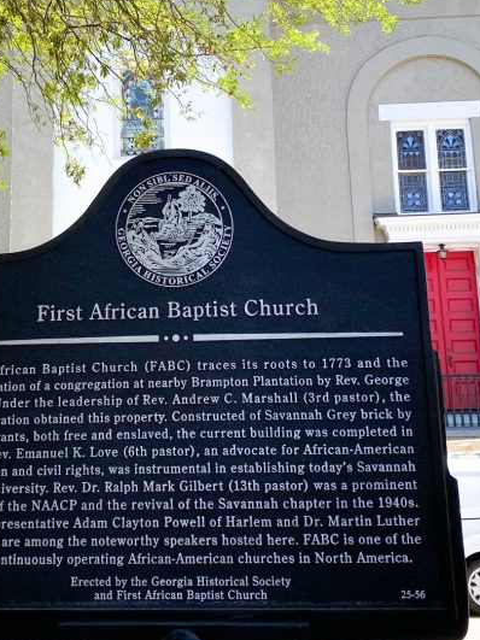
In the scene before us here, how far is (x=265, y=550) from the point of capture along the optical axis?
3.59 metres

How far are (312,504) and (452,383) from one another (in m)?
14.8

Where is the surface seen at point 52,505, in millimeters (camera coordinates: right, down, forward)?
(-691, 679, 3655)

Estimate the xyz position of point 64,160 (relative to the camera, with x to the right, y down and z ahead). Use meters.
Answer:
(-3.36, -3.04, 18.43)

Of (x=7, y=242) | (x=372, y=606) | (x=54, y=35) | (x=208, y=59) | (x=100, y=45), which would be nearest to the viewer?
(x=372, y=606)

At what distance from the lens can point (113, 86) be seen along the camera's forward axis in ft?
58.7

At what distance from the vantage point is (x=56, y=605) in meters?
3.58

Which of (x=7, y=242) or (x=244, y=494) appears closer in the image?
(x=244, y=494)

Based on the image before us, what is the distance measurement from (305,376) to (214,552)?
72cm

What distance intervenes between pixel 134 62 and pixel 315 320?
661 cm

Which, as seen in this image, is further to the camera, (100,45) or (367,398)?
(100,45)

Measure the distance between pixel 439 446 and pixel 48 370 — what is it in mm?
1485

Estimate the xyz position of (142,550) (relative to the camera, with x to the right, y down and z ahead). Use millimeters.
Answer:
(-353, 823, 3618)

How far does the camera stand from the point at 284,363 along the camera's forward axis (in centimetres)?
375

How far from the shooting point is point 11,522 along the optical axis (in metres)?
3.65

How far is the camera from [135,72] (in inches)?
378

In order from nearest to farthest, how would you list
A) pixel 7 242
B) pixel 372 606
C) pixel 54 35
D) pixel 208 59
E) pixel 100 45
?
pixel 372 606, pixel 54 35, pixel 100 45, pixel 208 59, pixel 7 242

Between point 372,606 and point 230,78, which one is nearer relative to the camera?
point 372,606

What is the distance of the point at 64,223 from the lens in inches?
718

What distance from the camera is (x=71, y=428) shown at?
373cm

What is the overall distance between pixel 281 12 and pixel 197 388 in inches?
295

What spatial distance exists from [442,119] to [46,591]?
16.6m

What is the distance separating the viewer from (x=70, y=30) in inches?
356
